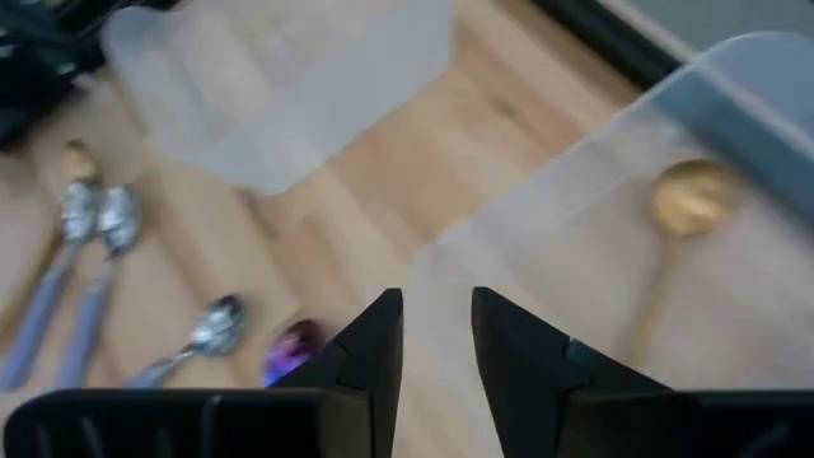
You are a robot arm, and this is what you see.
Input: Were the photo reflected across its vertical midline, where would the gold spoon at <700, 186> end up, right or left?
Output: left
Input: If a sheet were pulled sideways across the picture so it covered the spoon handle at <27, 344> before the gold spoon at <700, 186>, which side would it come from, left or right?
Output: left
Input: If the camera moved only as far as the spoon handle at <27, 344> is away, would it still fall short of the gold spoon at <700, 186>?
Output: no
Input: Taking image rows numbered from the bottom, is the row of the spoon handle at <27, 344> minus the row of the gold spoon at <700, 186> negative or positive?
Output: negative
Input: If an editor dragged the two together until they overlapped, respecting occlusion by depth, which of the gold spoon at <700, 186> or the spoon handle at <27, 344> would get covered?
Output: the spoon handle
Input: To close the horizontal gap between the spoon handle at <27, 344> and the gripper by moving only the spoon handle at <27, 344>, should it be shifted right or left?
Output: right
